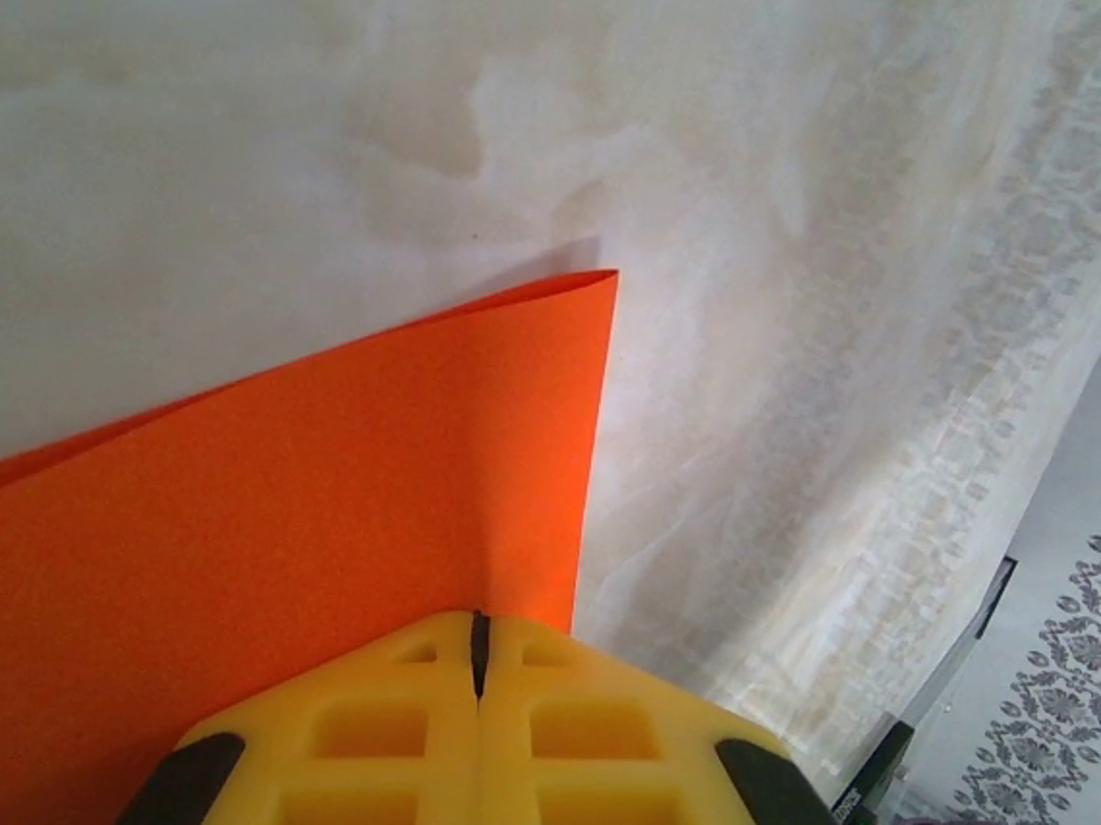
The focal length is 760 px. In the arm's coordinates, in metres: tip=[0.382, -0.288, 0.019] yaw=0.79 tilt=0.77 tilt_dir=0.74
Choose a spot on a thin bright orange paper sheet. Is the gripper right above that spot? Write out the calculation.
Thin bright orange paper sheet: at (76, 596)
Where the gripper would land: (465, 644)
Error right in the picture ≈ -0.039 m
Error up in the picture ≈ 0.034 m
Picture right, in the arm's axes = (cos(yaw), sin(yaw)) = (cos(0.79), sin(0.79)) = (0.704, 0.710)
Picture up, in the arm's axes = (-sin(yaw), cos(yaw)) = (-0.710, 0.704)
Move = error right * picture right + error up * picture up = -0.039 * (0.704, 0.710) + 0.034 * (-0.710, 0.704) = (-0.052, -0.004) m
Goal = tip + move = (0.382, -0.288) + (-0.052, -0.004) = (0.330, -0.292) m
Length of the move = sqrt((-0.052)^2 + (-0.004)^2) = 0.052 m
Lined up (within 0.02 m)? 0.052 >= 0.02, so no
